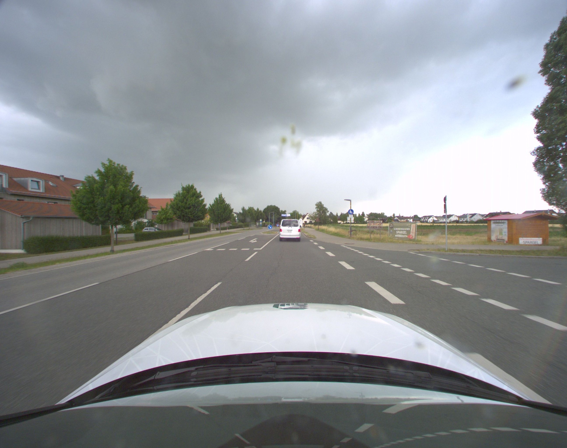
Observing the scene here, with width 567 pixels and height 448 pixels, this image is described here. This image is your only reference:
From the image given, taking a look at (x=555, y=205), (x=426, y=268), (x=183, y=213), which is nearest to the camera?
(x=426, y=268)

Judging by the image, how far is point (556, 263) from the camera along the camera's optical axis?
870cm

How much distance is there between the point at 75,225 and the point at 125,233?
79.4 feet

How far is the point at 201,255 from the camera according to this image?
10.5m

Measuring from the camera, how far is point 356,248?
13.3 m

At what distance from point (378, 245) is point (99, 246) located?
85.7ft

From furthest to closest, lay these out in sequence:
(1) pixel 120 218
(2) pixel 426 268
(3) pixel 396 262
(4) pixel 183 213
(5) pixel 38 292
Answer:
(4) pixel 183 213 → (1) pixel 120 218 → (3) pixel 396 262 → (2) pixel 426 268 → (5) pixel 38 292

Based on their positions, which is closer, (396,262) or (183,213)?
(396,262)

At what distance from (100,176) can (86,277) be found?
1241 centimetres

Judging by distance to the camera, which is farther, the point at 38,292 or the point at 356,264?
the point at 356,264

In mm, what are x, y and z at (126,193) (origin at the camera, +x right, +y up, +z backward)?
(-11620, 2120, -15324)

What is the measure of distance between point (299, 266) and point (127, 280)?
5.15 metres

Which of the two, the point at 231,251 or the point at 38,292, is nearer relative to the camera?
the point at 38,292

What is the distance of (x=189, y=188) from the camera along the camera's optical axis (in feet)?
89.9

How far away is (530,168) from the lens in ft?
39.5

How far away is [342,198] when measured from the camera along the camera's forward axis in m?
22.7

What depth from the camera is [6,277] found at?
7203mm

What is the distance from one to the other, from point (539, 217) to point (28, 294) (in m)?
27.8

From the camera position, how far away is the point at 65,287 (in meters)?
5.47

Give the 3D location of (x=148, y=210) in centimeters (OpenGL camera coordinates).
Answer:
(-1151, 97, -1755)

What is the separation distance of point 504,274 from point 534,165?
33.8 feet

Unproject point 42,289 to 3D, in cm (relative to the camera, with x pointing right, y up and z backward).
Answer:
(-624, -166, -540)

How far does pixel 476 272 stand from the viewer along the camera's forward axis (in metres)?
6.61
